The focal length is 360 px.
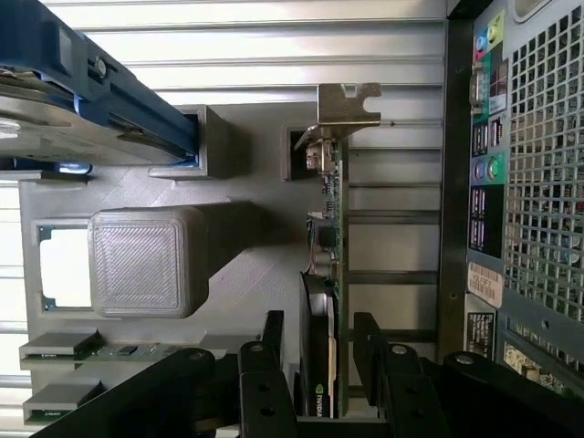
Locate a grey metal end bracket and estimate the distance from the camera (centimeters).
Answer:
[348, 101], 11.0 centimeters

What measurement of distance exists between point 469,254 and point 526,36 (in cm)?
11.3

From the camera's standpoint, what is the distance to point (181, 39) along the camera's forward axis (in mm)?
244

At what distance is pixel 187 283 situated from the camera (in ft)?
0.320

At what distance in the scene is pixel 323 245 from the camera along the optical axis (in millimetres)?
170

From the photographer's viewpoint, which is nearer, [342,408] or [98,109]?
[98,109]

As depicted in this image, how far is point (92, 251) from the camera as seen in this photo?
95 millimetres

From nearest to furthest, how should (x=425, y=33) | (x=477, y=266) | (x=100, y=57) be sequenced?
(x=100, y=57), (x=477, y=266), (x=425, y=33)

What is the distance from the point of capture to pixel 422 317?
0.243 meters

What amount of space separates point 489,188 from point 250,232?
0.455 feet

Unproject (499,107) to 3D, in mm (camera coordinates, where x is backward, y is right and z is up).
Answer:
(-173, 101, 56)

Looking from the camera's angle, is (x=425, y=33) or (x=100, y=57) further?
(x=425, y=33)

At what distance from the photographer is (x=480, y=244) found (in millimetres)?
194

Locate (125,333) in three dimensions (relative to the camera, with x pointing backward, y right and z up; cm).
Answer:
(-24.9, -11.6, -7.7)

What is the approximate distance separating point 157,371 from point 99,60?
93mm

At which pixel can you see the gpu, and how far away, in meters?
[334,219], 0.165 meters

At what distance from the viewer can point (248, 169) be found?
238 mm

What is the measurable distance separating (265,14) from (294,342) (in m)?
0.223

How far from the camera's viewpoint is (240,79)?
243 millimetres
